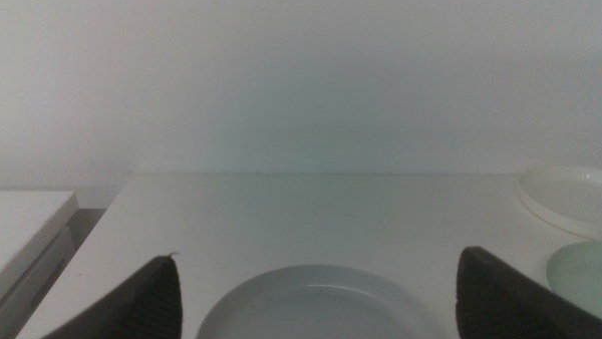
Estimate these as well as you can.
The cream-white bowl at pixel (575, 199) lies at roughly 57.8 centimetres from the camera.
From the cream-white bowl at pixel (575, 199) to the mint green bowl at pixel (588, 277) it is 18.1 centimetres.
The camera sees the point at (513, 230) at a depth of 51.4 centimetres.
